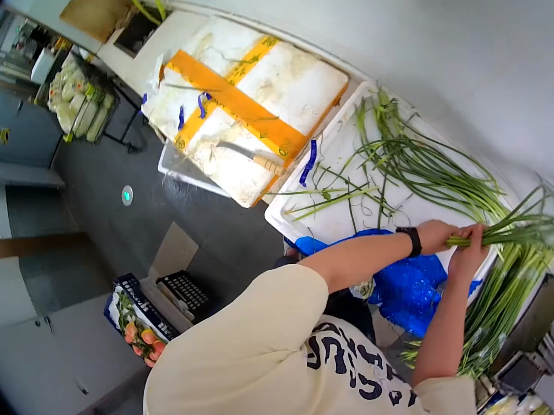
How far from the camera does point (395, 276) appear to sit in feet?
1.711

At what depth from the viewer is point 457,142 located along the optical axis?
44.7 centimetres

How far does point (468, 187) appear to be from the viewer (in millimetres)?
449

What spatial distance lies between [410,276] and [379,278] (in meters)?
0.088

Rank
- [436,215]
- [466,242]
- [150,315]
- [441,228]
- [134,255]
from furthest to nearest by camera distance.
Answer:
[134,255] > [150,315] > [436,215] > [441,228] > [466,242]

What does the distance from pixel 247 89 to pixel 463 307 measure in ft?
2.414

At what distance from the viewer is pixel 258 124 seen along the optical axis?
1.903 ft

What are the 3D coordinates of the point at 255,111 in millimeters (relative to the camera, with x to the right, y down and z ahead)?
(-62, -254, 582)

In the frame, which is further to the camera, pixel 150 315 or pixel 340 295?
pixel 150 315

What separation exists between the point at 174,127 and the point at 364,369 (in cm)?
76.8

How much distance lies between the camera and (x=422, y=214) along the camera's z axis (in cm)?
50.1

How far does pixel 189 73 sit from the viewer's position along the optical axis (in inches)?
25.31

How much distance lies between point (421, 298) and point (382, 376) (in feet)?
1.186

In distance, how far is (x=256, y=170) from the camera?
58.2 centimetres

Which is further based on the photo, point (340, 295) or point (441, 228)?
point (340, 295)

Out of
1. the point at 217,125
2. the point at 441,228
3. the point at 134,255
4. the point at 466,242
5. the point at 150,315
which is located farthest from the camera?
the point at 134,255

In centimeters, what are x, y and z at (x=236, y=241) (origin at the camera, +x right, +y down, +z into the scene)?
(-27.2, 22.7, 151.4)

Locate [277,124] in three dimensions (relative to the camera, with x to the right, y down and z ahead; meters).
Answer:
(-0.002, -0.211, 0.563)

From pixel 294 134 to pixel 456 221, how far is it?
1.578 ft

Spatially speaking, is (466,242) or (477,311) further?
(477,311)

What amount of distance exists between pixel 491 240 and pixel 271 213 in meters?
0.512

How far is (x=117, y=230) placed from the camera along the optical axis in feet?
6.101

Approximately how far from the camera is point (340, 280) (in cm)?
35.4
